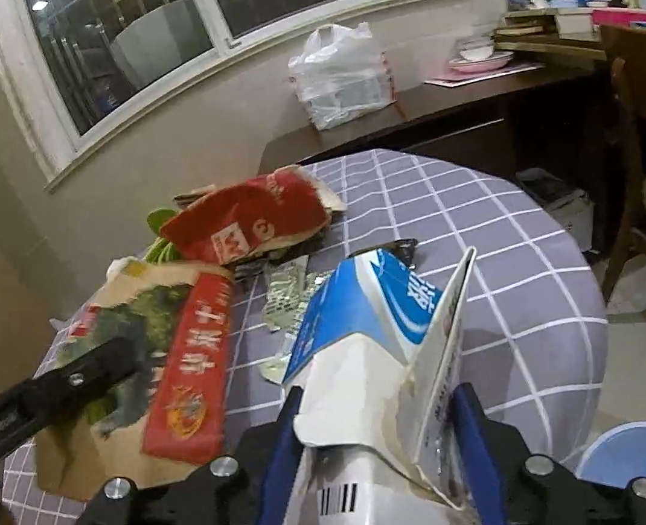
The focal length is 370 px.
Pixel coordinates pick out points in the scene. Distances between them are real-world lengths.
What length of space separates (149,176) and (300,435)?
1.297 meters

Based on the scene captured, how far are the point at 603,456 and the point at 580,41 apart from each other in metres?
0.874

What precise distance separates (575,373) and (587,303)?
0.044m

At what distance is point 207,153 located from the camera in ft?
3.823

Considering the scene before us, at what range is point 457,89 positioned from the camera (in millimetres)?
875

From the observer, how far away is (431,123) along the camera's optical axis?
778 millimetres

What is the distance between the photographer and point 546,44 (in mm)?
717

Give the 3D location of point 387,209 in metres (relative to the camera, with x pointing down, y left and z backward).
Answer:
(-0.044, -0.052, -0.300)

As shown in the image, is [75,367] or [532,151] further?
[532,151]

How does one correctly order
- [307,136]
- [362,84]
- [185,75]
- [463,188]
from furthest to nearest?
[185,75], [307,136], [362,84], [463,188]

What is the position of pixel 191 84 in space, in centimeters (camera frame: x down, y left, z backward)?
(-57.0, 43.4, -103.9)

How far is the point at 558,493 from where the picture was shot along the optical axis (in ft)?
0.170

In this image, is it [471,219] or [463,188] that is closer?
[471,219]

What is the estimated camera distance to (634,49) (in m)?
0.383

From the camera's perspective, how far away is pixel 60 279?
1.330 metres

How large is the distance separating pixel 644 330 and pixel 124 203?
173.5 cm

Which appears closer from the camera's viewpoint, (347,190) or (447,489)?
(447,489)

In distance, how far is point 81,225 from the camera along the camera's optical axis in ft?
4.038

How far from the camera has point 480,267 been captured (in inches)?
7.79

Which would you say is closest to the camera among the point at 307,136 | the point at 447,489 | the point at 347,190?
the point at 447,489

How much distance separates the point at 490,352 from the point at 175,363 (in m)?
0.150

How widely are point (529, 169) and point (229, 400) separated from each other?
133.4 cm

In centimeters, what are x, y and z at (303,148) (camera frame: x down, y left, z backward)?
(-27.9, 5.1, -88.0)
